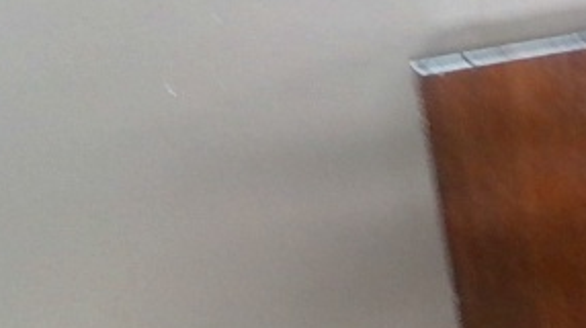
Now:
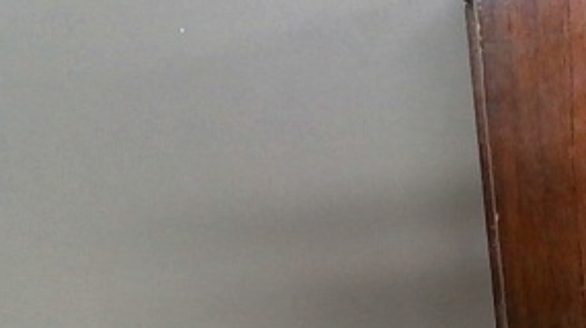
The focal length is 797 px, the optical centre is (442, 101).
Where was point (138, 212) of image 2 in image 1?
[143, 264]
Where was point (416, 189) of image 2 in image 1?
[407, 229]
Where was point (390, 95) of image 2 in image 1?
[375, 140]
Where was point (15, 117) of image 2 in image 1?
[20, 181]
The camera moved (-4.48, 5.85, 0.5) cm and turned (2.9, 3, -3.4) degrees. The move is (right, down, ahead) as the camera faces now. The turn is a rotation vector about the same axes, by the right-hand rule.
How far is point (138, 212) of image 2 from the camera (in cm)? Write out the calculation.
Match in image 1: (143, 264)
Lens distortion: small
Without the rotation = (143, 264) rotated by (-2.9, -3, 3.4) degrees = (80, 291)
Parallax in y = 291 - 212 = 79 px
Pixels from centre = 291 - 101 = 190 px
Depth = (focal length * move down - pixels from centre * move ahead) / parallax = (797 * 5.85 - 190 * 0.5) / 79 = (4662.45 - 95) / 79 = 4567.45 / 79 = 57.8 cm
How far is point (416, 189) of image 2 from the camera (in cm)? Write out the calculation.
Match in image 1: (407, 229)
Lens distortion: small
Without the rotation = (407, 229) rotated by (-2.9, -3, 3.4) degrees = (356, 268)
Parallax in y = 268 - 189 = 79 px
Pixels from centre = 268 - 101 = 167 px
Depth = (focal length * move down - pixels from centre * move ahead) / parallax = (797 * 5.85 - 167 * 0.5) / 79 = (4662.45 - 83.5) / 79 = 4578.95 / 79 = 58.0 cm
